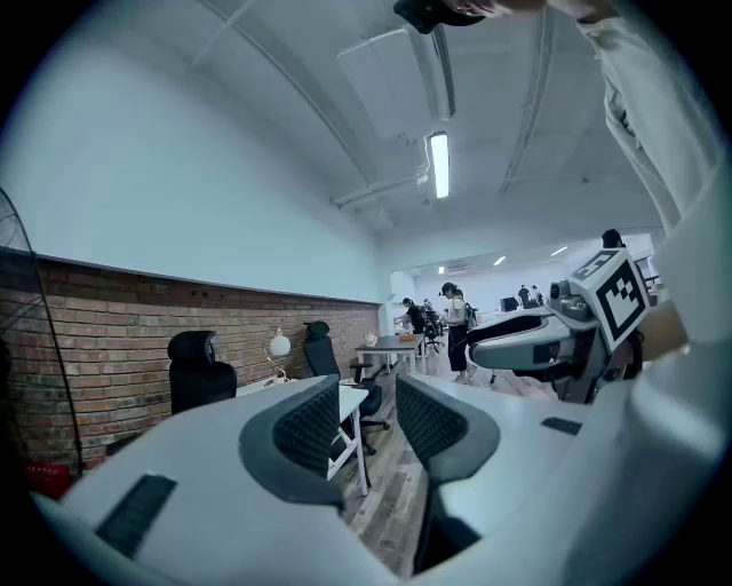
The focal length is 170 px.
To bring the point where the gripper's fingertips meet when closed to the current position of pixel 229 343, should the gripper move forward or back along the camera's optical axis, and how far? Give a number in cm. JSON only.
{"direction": "forward", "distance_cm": 83.7}

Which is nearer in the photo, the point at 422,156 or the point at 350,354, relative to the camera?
the point at 422,156

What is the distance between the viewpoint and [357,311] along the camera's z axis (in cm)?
285.2

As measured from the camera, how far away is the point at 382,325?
3.690m

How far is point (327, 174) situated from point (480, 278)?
17.774ft

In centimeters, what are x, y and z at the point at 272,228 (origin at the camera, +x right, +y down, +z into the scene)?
(-77.7, -52.5, 126.8)

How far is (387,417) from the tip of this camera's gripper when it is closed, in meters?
2.106

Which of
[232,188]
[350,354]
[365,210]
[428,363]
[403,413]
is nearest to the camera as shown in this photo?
[403,413]

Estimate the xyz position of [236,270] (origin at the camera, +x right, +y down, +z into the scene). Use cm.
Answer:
(-84.7, -13.9, 95.4)

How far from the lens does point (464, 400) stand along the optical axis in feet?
0.201

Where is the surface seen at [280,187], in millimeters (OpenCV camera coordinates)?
(-807, -980, 1365)

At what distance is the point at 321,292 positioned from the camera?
180.6cm

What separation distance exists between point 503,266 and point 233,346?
22.333ft

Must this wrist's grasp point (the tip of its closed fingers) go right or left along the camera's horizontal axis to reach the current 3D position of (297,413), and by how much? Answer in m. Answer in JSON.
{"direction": "left", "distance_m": 0.039}

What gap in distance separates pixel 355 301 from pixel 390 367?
1817 millimetres

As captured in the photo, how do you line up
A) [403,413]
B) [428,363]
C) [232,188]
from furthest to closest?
[428,363]
[232,188]
[403,413]

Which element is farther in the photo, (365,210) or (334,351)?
(365,210)

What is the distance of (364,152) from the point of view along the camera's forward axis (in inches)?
75.42

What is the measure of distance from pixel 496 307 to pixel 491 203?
3.463 m

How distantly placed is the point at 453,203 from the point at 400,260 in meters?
1.790

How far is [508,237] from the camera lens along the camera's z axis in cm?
291.6

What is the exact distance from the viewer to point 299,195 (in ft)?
5.253

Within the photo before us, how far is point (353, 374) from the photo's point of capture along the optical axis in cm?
241.8

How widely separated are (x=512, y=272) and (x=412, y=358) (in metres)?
5.290

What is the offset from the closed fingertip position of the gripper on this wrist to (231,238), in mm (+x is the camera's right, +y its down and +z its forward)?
(-895, -404, 821)

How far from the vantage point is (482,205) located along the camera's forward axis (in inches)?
122.95

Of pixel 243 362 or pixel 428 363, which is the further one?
pixel 428 363
